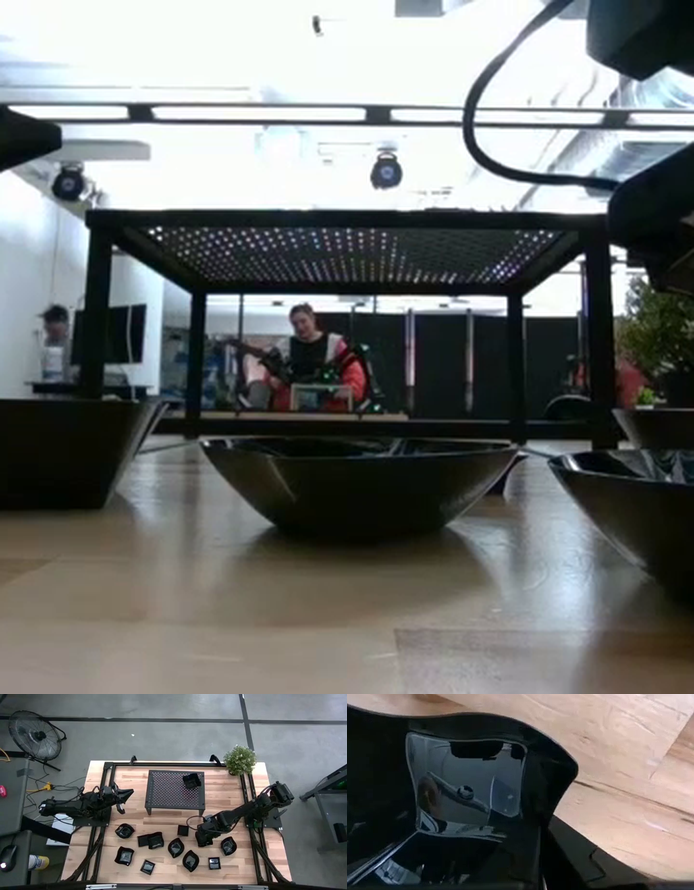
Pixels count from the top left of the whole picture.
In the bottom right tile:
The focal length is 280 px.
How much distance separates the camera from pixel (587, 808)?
5.0 inches
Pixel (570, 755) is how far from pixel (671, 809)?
2.2 inches
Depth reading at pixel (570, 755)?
4.2 inches
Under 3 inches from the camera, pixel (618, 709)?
No
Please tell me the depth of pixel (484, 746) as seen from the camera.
4.0 inches
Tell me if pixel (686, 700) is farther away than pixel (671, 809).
No
